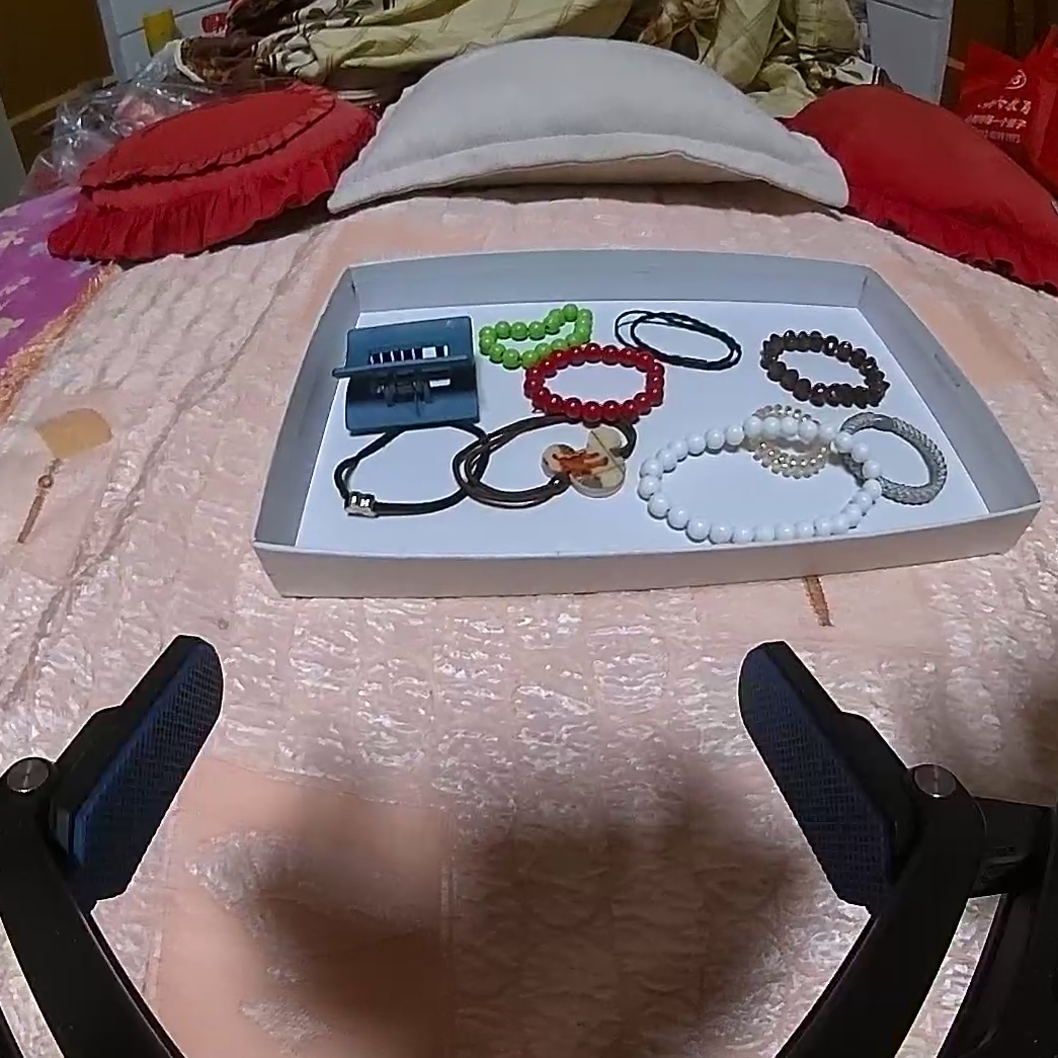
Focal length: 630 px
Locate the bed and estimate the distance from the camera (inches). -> (x=489, y=729), 8 inches
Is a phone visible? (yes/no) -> no
